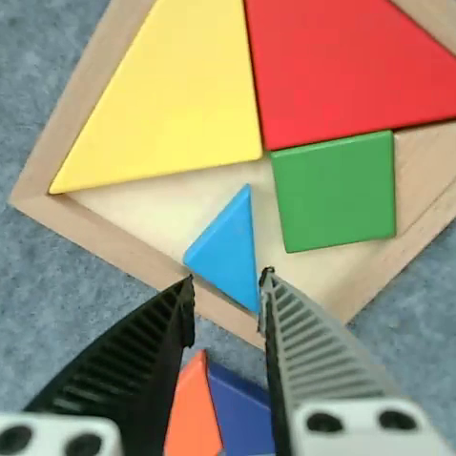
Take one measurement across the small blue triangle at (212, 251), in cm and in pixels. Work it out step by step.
Physical span ~ 2.4 cm
Edges: (184, 254), (254, 249)
Span in pixels = sqrt((254 - 184)**2 + (254 - 249)**2) = 70 px
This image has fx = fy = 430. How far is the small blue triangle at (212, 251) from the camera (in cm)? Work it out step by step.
Distance from the camera = focal length * physical span / span in pixels = 430 * 2.4 / 70 = 14.7 cm
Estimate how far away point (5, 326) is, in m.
0.170
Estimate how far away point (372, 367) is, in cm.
8.6
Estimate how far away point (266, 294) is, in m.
0.117
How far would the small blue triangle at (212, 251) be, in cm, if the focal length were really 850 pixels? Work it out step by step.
Distance from the camera = focal length * physical span / span in pixels = 850 * 2.4 / 70 = 29.1 cm
